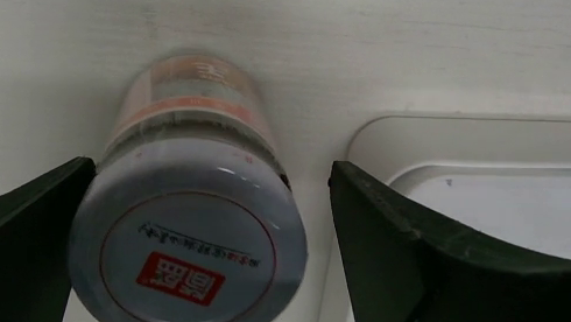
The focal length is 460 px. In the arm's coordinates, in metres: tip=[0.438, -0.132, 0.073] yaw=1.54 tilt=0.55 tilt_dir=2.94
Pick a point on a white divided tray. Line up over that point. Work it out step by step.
White divided tray: pixel (523, 181)
Where the gripper would land: (210, 170)
Offset right in the image ≈ 0.119 m
Offset up in the image ≈ -0.014 m
Image right, in the arm's axes = (cos(yaw), sin(yaw)) = (cos(1.54), sin(1.54)) = (0.031, 1.000)
Image up, in the arm's axes = (-sin(yaw), cos(yaw)) = (-1.000, 0.031)
Move = offset right · image right + offset up · image up = 0.119 · (0.031, 1.000) + (-0.014) · (-1.000, 0.031) = (0.018, 0.119) m
New position = tip + move = (0.438, -0.132) + (0.018, 0.119) = (0.456, -0.013) m
Distance to move = √(0.018² + 0.119²) = 0.120 m
Lined up before the move (within 0.02 m)? 0.120 ≥ 0.02, so no
